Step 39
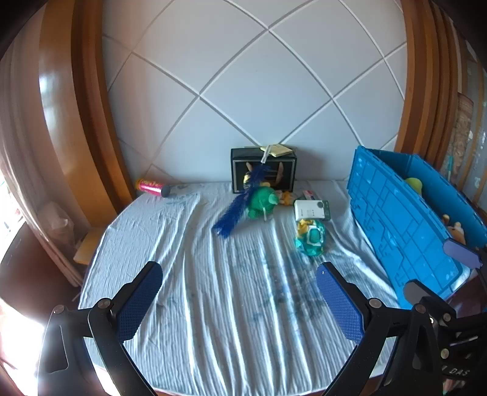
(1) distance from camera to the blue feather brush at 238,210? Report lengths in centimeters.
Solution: 69.1 cm
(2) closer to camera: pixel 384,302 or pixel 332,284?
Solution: Pixel 332,284
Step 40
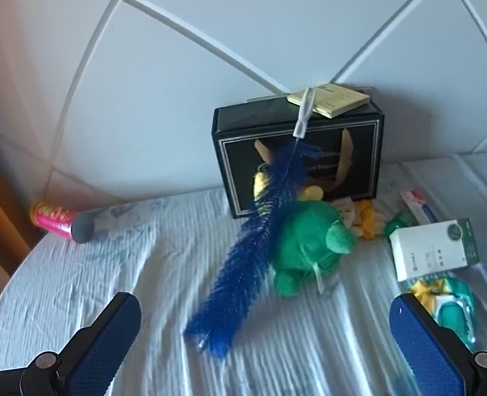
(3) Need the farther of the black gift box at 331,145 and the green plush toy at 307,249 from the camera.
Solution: The black gift box
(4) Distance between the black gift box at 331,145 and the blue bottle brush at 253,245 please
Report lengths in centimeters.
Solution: 20.9 cm
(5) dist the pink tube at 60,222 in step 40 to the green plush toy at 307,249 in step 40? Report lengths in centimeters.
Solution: 51.5 cm
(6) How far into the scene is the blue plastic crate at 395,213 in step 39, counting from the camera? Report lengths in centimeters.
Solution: 39.9 cm
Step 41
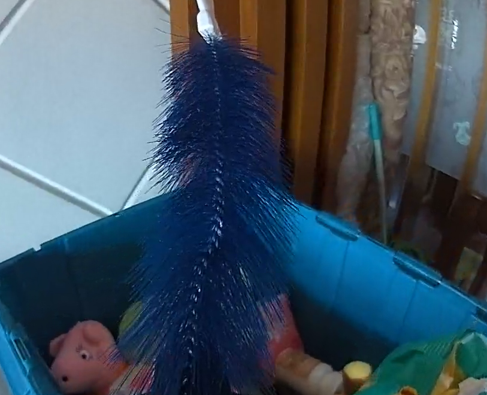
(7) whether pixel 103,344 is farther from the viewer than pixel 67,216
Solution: Nope
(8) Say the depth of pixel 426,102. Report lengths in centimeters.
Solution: 119.6 cm
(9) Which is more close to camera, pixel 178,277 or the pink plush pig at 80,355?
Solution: Pixel 178,277
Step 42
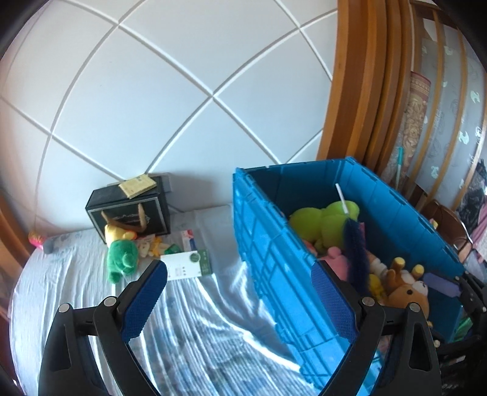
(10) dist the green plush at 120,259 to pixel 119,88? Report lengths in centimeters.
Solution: 51.1 cm
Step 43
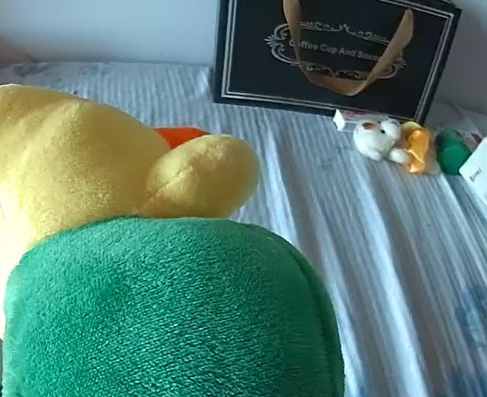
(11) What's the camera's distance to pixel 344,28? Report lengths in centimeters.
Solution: 46.7 cm
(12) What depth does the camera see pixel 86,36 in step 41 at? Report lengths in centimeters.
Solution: 59.1 cm
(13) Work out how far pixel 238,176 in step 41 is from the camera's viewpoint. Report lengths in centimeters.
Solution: 13.2 cm
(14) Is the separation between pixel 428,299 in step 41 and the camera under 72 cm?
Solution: Yep
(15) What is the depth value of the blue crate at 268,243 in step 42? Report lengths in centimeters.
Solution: 30.4 cm
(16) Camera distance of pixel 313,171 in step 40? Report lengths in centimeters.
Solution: 51.0 cm
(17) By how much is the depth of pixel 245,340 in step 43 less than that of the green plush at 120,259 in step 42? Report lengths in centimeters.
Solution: 36.6 cm
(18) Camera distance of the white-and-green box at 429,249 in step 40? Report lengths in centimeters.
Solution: 38.3 cm
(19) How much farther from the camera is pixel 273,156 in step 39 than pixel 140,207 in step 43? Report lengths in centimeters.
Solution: 65.1 cm
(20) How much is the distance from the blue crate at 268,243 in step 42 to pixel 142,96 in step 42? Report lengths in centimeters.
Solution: 54.7 cm
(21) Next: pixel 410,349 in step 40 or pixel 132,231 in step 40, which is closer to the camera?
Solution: Pixel 410,349 in step 40
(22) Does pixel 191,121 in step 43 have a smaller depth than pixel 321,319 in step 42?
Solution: Nope
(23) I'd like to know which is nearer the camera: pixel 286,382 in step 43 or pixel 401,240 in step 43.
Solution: Pixel 286,382 in step 43
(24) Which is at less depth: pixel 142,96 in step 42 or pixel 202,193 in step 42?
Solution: Pixel 142,96 in step 42
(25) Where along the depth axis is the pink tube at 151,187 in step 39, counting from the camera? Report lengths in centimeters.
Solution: 85.1 cm
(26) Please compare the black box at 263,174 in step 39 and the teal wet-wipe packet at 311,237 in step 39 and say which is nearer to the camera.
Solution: The teal wet-wipe packet
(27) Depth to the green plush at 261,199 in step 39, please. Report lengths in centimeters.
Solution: 69.4 cm
